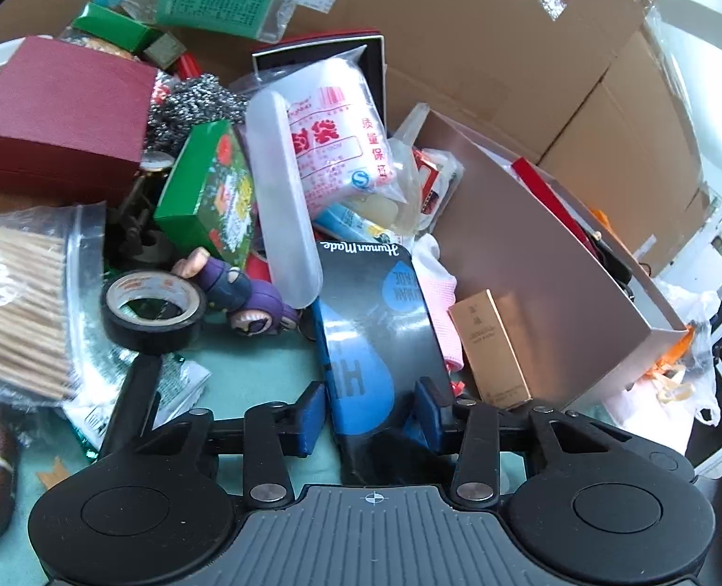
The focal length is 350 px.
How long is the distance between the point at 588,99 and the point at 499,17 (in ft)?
0.68

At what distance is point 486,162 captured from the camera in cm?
26.0

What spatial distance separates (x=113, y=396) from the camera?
0.309 feet

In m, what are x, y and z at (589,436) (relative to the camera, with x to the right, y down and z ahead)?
(0.061, 0.038, 0.074)

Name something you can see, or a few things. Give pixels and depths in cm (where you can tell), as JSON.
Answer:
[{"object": "big cardboard wall", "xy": [475, 43], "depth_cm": 28.3}, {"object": "pink cloth", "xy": [445, 288], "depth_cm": 25.8}, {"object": "gold carton", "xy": [491, 349], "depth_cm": 21.9}, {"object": "black-and-blue phone case", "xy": [371, 316], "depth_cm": 18.5}, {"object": "translucent tube", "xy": [282, 194], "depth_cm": 18.6}, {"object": "tape roll", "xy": [153, 311]}]

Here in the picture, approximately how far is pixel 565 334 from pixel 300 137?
0.687 feet

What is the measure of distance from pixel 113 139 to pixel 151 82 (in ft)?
0.16

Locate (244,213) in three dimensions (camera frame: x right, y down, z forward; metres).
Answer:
(-0.062, -0.043, 0.178)

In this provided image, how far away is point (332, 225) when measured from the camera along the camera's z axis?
9.89 inches

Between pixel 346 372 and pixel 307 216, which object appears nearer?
pixel 346 372

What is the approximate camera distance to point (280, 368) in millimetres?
174

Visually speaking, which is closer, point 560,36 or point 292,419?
point 292,419

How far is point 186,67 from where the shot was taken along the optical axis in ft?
0.60

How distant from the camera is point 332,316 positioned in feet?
0.58

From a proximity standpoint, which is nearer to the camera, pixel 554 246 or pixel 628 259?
pixel 554 246

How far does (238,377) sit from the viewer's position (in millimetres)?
158

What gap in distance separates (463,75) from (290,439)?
37.3 cm

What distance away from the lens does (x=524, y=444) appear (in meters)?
0.09
